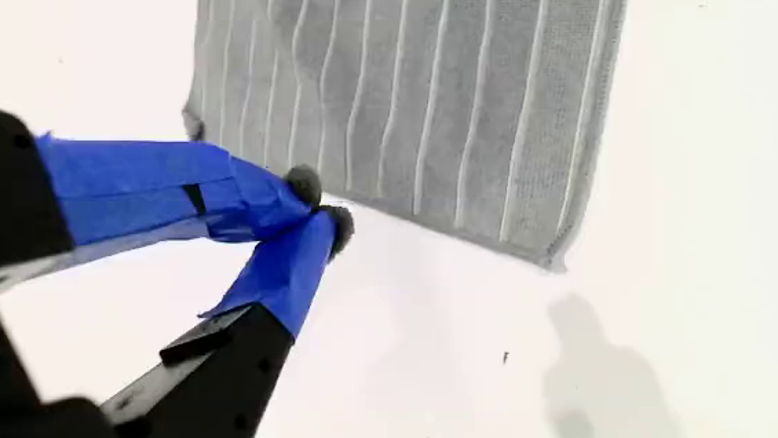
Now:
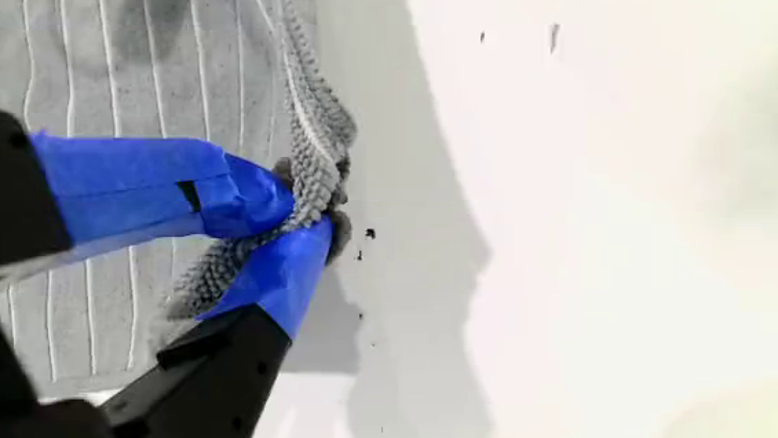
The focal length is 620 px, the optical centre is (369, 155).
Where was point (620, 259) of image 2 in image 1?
out of view
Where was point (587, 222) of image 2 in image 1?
out of view
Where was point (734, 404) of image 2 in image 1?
out of view
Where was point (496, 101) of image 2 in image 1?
out of view
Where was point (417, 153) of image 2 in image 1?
out of view
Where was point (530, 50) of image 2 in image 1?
out of view
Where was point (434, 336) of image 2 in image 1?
out of view
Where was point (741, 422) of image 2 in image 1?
out of view
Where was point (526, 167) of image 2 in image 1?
out of view
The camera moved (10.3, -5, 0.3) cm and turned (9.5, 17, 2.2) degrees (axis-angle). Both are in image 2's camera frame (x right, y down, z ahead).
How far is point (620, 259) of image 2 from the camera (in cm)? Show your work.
Match in image 1: out of view, so can't triangulate
Depth by eye ≈ 17.8 cm
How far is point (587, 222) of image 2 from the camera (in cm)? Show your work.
Match in image 1: out of view, so can't triangulate
Depth by eye ≈ 18.2 cm
